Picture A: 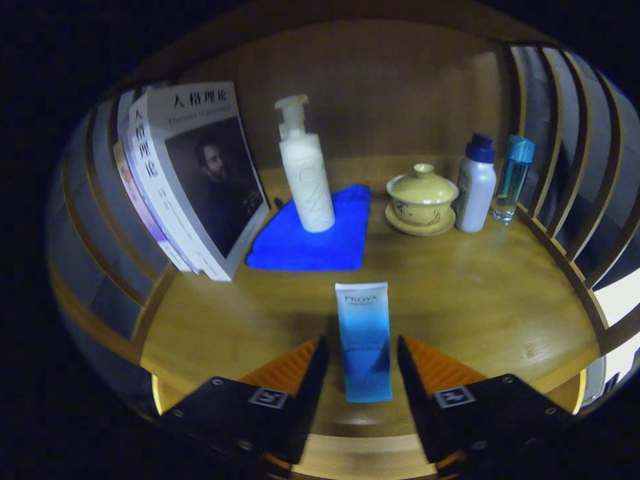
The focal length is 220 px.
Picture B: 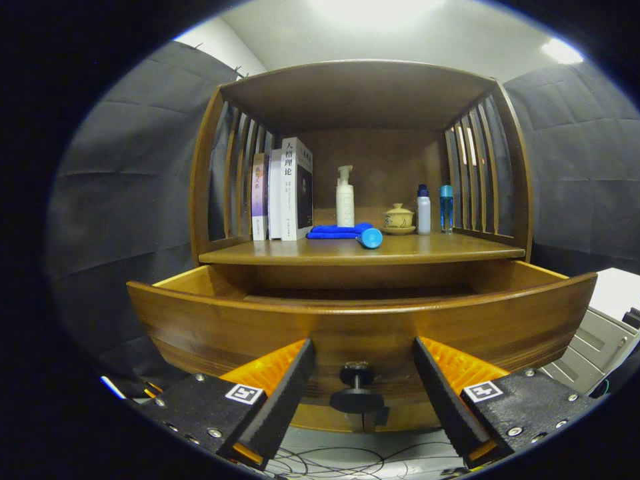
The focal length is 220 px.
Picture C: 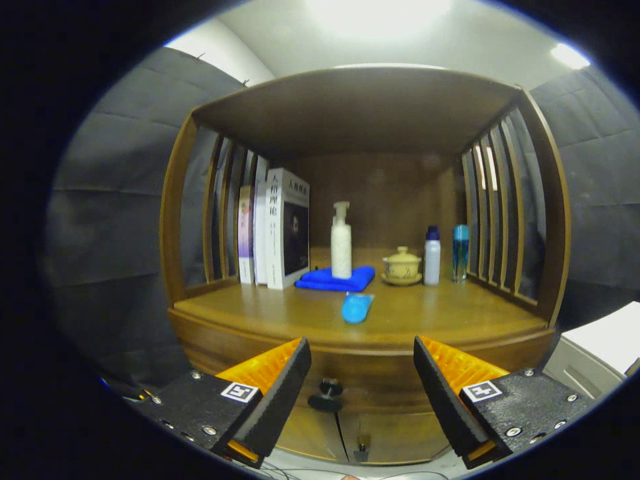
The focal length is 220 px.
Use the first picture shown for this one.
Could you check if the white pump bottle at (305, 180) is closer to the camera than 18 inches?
yes

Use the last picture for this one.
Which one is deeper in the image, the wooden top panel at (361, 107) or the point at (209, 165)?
point at (209, 165)

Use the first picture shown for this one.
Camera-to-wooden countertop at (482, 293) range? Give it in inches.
6.1

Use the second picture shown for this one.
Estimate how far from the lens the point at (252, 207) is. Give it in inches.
20.0

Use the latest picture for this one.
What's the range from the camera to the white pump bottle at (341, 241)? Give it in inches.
17.7

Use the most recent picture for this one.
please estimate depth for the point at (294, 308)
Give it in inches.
12.2

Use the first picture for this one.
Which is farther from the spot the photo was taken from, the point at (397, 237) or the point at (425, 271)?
point at (397, 237)

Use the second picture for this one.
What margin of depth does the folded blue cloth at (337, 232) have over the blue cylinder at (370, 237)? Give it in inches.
6.4

